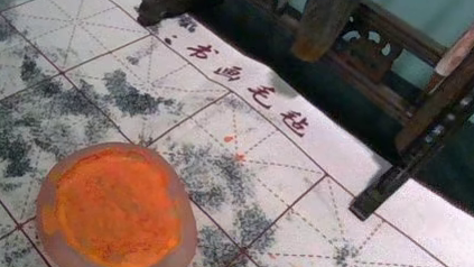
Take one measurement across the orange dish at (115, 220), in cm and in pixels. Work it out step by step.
Physical span ~ 9.0 cm
Edges: (44, 246), (187, 195)
Span in the image = sqrt((187 - 44)**2 + (246 - 195)**2) = 152 px
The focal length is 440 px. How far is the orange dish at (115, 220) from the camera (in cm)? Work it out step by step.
Depth = focal length * physical span / span in the image = 440 * 9.0 / 152 = 26.1 cm
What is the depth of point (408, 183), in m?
0.33
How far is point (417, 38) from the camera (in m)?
0.27
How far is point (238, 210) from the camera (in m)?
0.30
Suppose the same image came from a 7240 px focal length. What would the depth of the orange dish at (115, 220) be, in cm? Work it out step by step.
Depth = focal length * physical span / span in the image = 7240 * 9.0 / 152 = 428.7 cm
